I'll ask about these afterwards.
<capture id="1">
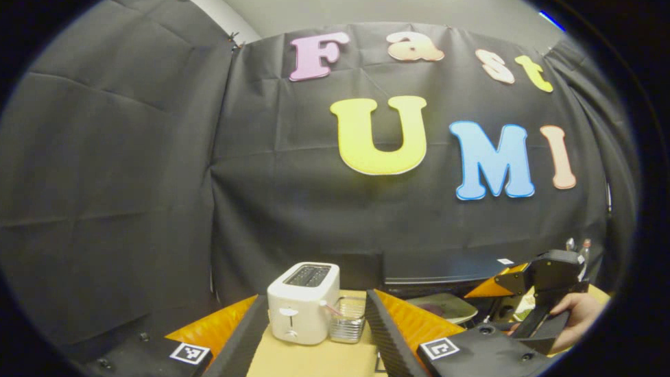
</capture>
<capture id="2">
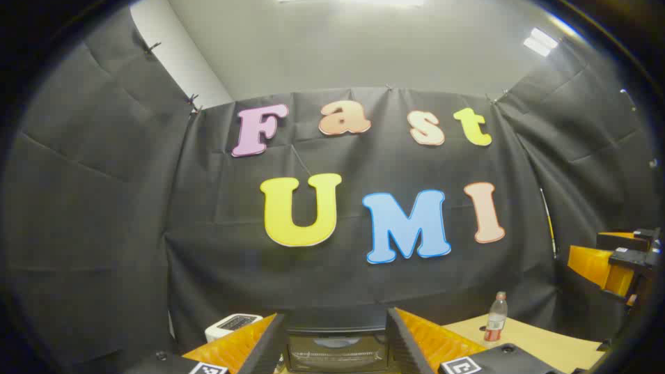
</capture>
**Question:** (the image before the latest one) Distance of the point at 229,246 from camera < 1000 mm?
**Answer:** yes

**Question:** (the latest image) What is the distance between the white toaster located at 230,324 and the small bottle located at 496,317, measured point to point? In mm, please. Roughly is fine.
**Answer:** 832 mm

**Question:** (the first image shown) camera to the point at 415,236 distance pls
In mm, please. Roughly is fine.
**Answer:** 695 mm

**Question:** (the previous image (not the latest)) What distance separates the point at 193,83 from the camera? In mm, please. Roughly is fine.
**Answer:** 730 mm

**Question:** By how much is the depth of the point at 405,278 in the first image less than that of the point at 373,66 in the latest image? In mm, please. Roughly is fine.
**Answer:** 1809 mm

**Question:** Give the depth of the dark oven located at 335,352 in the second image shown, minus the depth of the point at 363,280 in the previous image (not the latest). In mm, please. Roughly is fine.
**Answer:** -295 mm

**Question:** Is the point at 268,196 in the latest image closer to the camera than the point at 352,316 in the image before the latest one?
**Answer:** no

